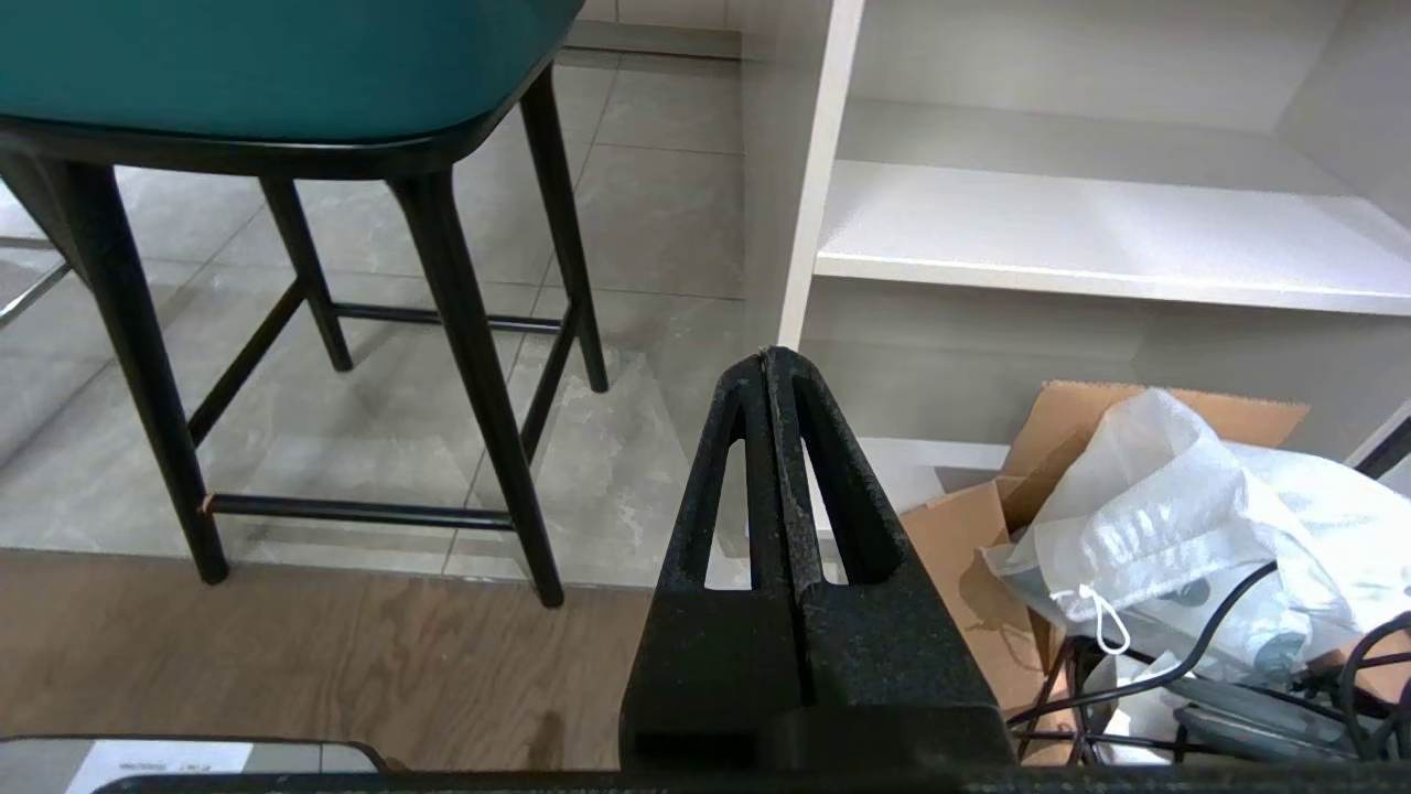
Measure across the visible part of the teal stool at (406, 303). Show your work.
Physical size ≈ 50.0 cm
Endpoints: (96, 303), (591, 303)
Apparent size = 591 - 96 = 495 px
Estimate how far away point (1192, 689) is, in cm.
48.9
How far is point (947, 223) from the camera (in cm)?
59.4
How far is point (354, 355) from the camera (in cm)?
112.5
